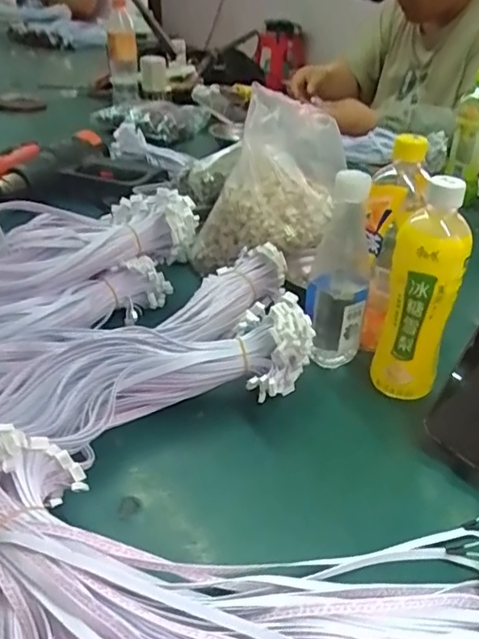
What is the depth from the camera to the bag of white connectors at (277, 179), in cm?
69.9
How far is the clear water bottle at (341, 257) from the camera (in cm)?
57.1
